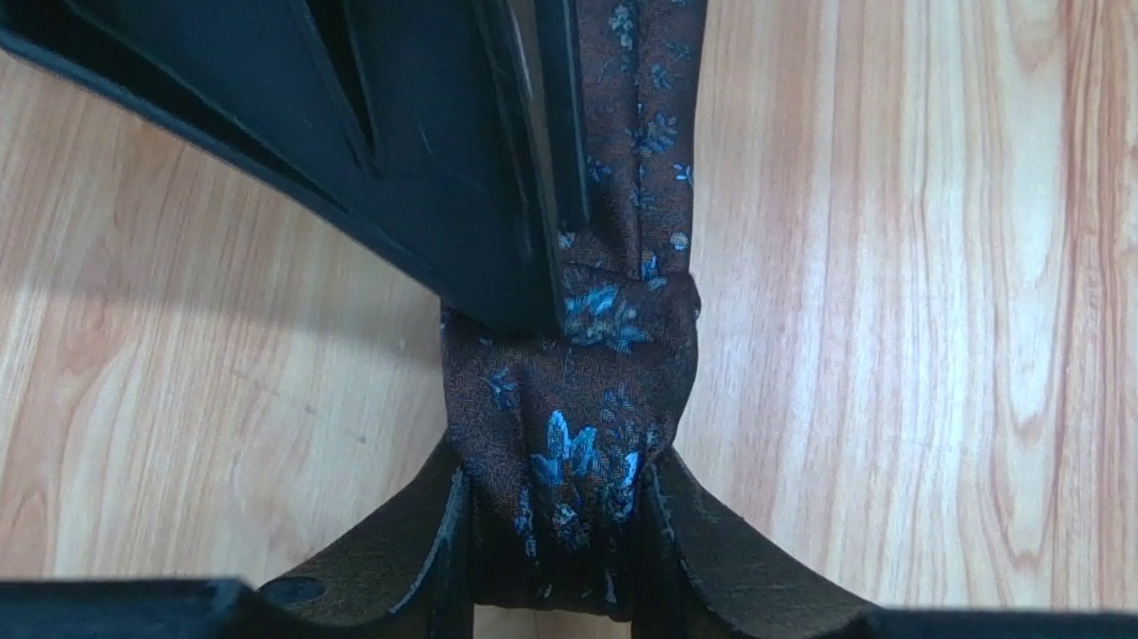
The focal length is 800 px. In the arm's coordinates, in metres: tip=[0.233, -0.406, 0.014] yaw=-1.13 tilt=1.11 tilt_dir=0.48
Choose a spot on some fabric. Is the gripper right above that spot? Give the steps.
Fabric: pixel (562, 405)
Spot straight below the gripper: (561, 442)
Offset right in the image ≈ 0.003 m
Offset up in the image ≈ 0.002 m
Image right, in the arm's axes = (cos(yaw), sin(yaw)) = (cos(-1.13), sin(-1.13)) = (0.427, -0.904)
Image up, in the arm's axes = (-sin(yaw), cos(yaw)) = (0.904, 0.427)
Move = offset right · image right + offset up · image up = 0.003 · (0.427, -0.904) + 0.002 · (0.904, 0.427) = (0.003, -0.002) m
Goal = tip + move = (0.233, -0.406) + (0.003, -0.002) = (0.236, -0.408) m
Length of the move = √(0.003² + (-0.002)²) = 0.004 m
Lined up (within 0.02 m)? 0.004 < 0.02, so yes
